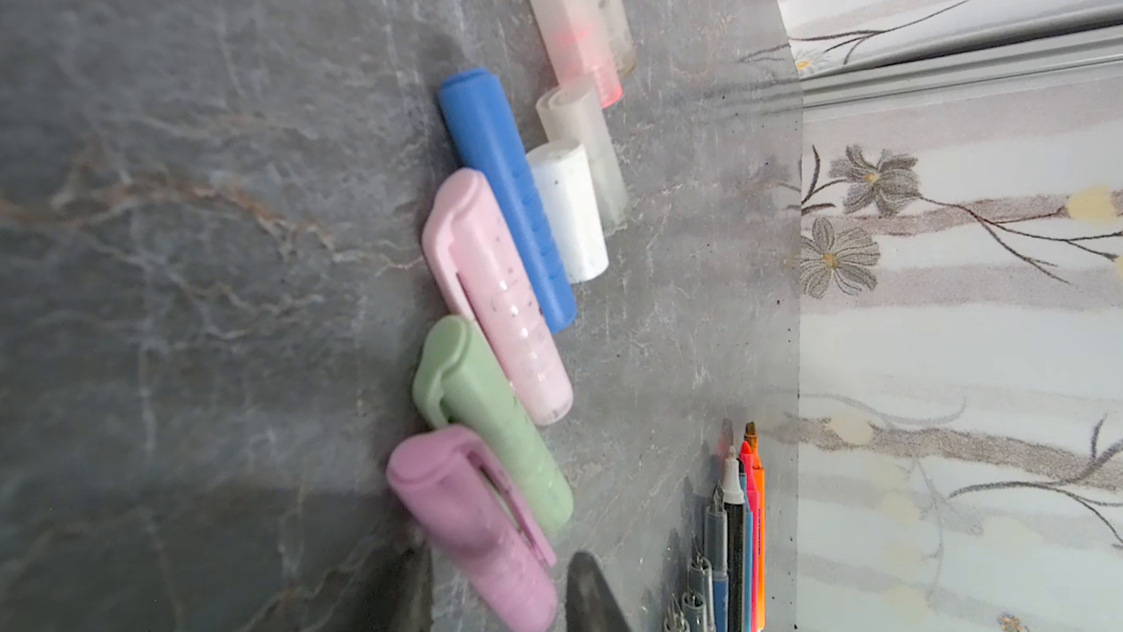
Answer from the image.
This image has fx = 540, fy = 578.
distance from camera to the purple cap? 9.3 centimeters
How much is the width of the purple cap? 1.9 centimeters
